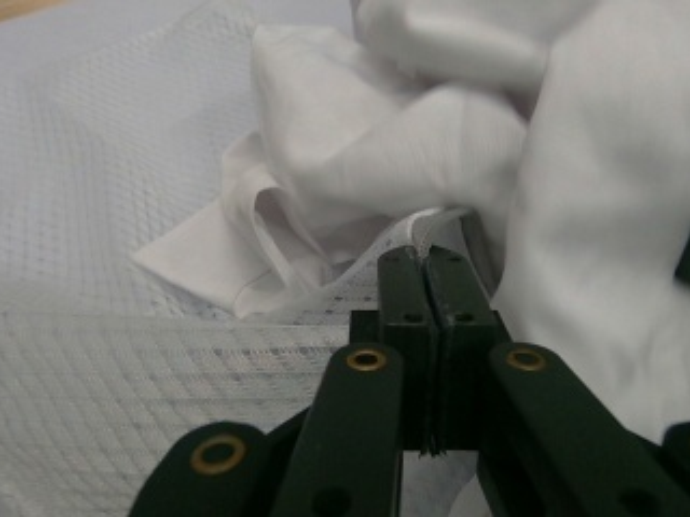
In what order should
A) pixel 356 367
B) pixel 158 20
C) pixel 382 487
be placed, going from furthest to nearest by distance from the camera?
pixel 158 20
pixel 356 367
pixel 382 487

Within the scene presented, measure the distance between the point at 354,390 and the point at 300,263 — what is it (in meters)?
0.122

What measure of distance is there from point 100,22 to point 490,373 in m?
0.358

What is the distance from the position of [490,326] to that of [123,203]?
20.9 cm

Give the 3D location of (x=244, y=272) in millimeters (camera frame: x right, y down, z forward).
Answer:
(-43, 6, 205)

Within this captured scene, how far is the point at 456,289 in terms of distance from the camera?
8.6cm

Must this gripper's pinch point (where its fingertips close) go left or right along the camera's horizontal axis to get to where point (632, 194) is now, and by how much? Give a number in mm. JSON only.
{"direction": "right", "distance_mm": 44}

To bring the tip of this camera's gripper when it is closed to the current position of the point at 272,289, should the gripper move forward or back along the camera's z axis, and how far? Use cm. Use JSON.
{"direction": "forward", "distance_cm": 8.6}

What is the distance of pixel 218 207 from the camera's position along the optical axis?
22.6cm

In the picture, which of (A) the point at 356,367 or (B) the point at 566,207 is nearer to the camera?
(A) the point at 356,367

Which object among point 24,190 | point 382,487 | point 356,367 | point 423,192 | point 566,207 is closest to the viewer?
point 382,487

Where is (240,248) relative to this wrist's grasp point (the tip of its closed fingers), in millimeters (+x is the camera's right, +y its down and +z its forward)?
(-62, -12, 99)

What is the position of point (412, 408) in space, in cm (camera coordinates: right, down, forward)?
(1.2, 2.5, 7.9)

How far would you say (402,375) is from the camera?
6.8cm

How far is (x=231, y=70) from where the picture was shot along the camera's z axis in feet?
0.985

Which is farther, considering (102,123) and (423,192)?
(102,123)

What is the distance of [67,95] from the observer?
276 mm

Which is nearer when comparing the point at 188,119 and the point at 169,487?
the point at 169,487

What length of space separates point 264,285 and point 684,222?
0.151 m

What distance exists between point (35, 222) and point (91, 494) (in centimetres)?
13.5

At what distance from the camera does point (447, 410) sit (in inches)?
3.06

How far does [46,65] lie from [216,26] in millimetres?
108

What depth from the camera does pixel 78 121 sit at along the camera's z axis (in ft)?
0.868

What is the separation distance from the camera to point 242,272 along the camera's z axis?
205mm

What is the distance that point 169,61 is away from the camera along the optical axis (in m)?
0.301

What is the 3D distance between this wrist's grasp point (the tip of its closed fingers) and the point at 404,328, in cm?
3.6

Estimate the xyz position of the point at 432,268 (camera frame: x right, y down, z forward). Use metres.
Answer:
(0.018, 0.002, 0.096)
